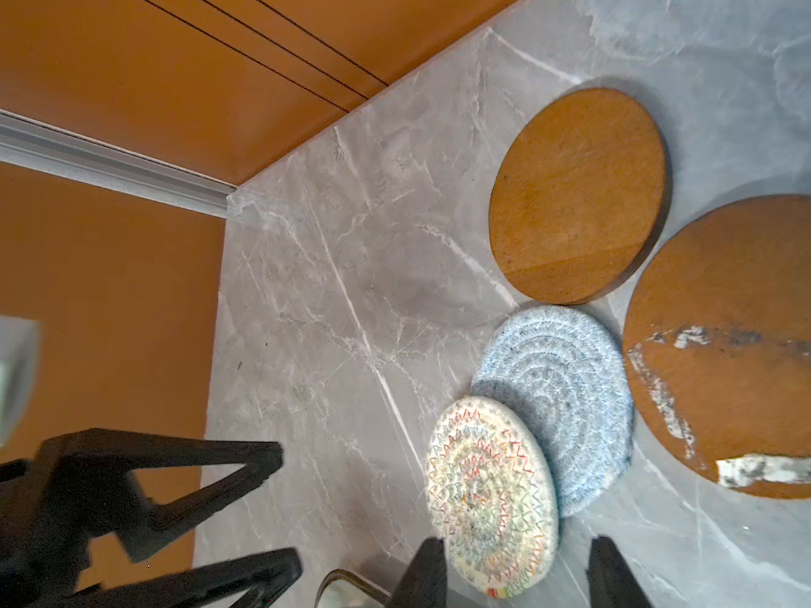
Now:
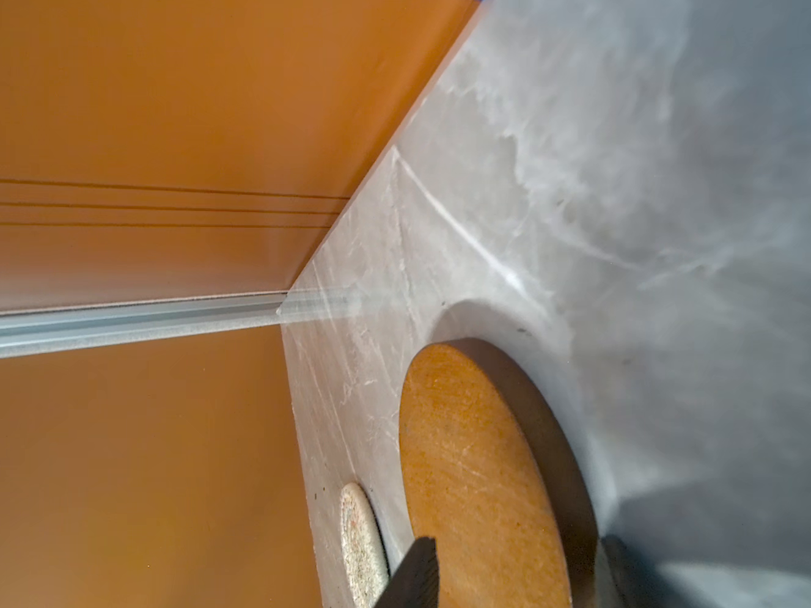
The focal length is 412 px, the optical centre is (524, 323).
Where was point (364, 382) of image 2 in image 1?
[392, 199]
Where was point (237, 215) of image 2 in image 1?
[292, 62]
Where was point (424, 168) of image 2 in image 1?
[518, 35]
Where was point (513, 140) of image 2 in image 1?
[591, 16]
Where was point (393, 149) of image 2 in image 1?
[487, 29]
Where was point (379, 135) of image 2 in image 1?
[453, 33]
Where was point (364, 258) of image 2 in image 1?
[426, 105]
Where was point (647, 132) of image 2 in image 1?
[660, 9]
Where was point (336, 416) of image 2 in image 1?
[326, 253]
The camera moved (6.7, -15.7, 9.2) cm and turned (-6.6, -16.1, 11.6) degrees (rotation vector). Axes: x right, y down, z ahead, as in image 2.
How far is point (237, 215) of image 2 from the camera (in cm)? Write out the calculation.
Same point in image 1: (292, 62)
Lens distortion: small, but non-square pixels can throw off triangulation
Estimated depth ≈ 30.8 cm
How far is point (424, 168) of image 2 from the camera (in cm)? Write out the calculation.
Same point in image 1: (518, 35)
Lens distortion: small, but non-square pixels can throw off triangulation
Estimated depth ≈ 15.4 cm
